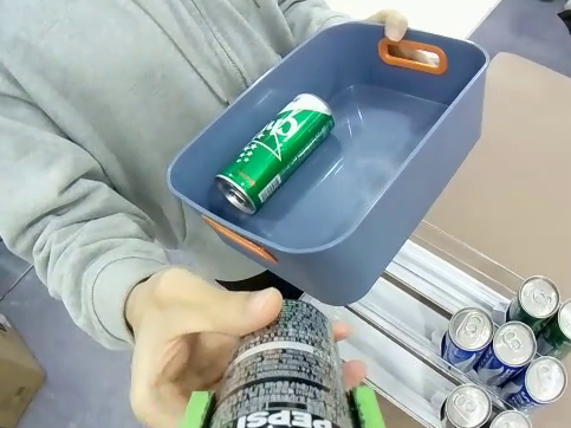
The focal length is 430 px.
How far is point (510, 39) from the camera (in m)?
1.937
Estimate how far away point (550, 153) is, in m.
0.636
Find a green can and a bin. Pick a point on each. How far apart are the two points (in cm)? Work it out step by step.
Green can: pixel (273, 155), depth ≈ 38.9 cm
Bin: pixel (383, 162), depth ≈ 41.6 cm
Offset across the image ≈ 11.1 cm
Depth offset = 41.6 − 38.9 = 2.7 cm
Straight-line distance = √(offset across the image² + depth offset²) = √(11.1² + 2.7²) = 11.4 cm
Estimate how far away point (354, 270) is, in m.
0.318
